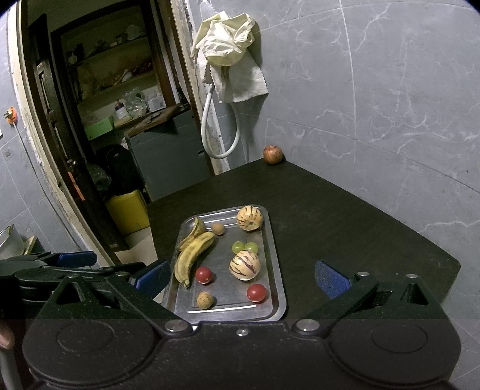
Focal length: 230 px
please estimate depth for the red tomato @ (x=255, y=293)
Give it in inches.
13.0 in or so.
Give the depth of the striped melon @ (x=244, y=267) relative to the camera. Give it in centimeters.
Looks like 35.3 cm.
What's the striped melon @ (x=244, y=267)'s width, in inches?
Best guess: 1.8 in.
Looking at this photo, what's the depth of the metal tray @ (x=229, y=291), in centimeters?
That's 36.8 cm.
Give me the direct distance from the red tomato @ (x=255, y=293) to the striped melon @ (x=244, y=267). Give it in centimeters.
It comes to 4.7 cm.
